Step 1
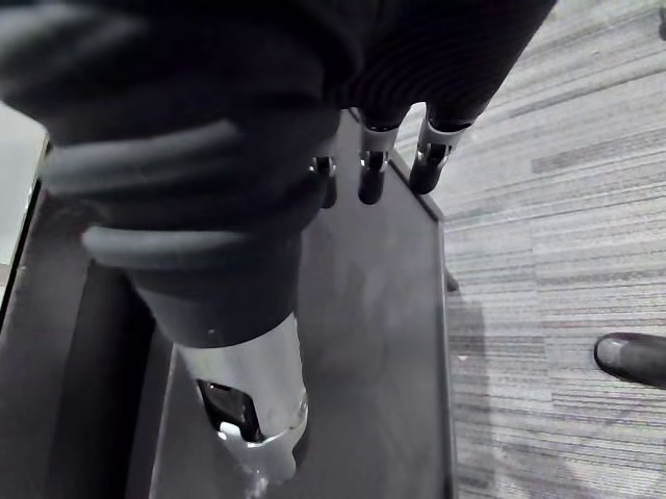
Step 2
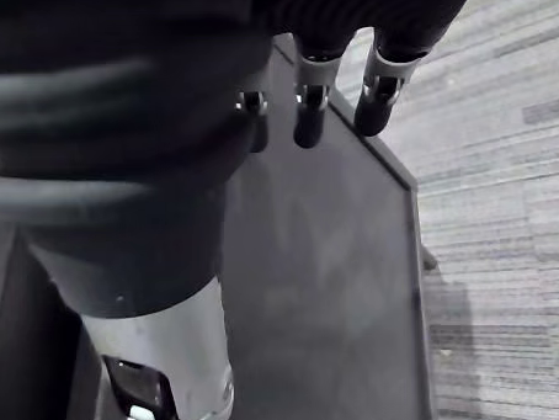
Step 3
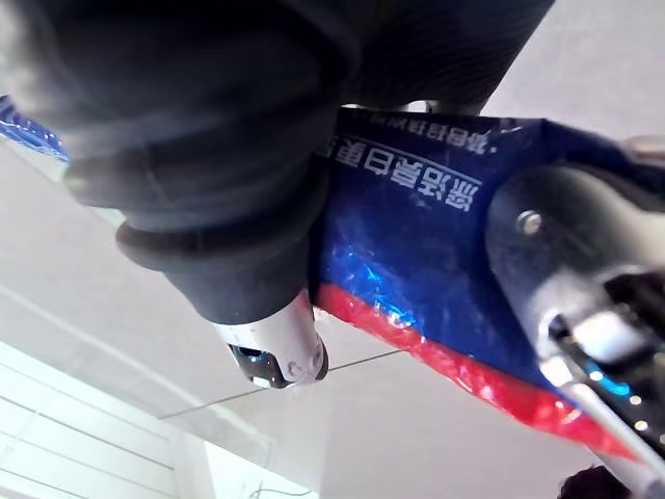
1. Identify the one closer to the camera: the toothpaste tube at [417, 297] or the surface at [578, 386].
The surface at [578, 386].
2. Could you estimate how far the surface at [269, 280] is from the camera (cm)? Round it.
Approx. 7 centimeters.
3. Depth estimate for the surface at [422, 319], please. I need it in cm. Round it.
Approx. 7 centimeters.
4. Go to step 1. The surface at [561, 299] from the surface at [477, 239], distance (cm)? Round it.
Approx. 18 centimeters.
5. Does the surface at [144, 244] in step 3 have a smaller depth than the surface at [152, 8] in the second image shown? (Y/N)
N.
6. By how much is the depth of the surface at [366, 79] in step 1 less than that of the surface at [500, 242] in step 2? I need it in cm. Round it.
54 centimeters.
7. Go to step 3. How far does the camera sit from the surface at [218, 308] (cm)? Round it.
Approx. 7 centimeters.
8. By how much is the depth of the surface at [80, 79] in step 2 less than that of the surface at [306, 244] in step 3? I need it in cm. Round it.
3 centimeters.
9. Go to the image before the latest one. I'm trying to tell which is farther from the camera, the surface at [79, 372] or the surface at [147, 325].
The surface at [79, 372].
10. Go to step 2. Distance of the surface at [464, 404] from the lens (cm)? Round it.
Approx. 57 centimeters.
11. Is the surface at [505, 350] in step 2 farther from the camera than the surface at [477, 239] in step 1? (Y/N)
N.
